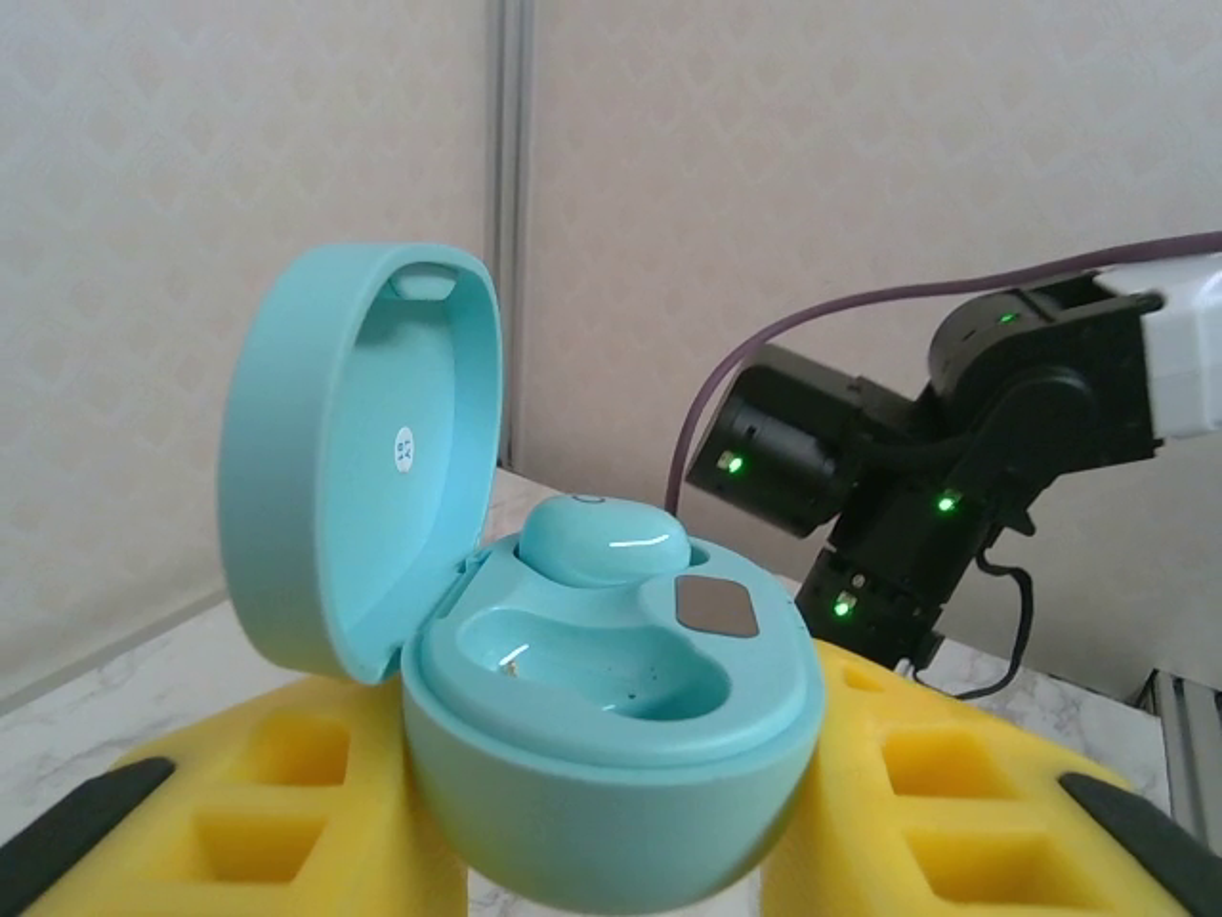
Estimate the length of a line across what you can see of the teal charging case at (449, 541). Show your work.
Actual size ≈ 5.9 cm
Opposite edges: (250, 328), (752, 866)
Apparent size = sqrt((752 - 250)^2 + (866 - 328)^2) = 736 px
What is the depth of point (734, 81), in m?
0.681
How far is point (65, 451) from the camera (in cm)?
52.3
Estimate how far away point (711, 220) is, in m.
0.737
